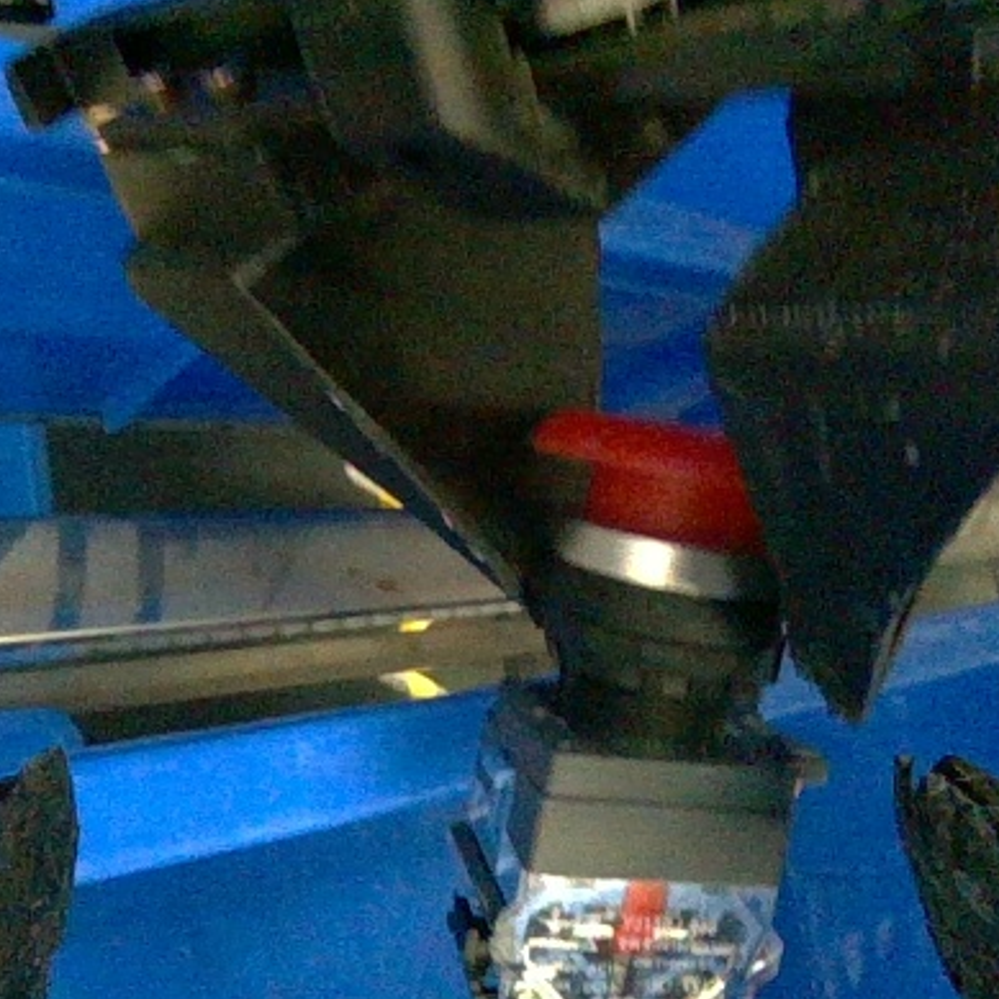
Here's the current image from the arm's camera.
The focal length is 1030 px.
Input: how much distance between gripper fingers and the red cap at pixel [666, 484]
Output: approx. 4.1 cm
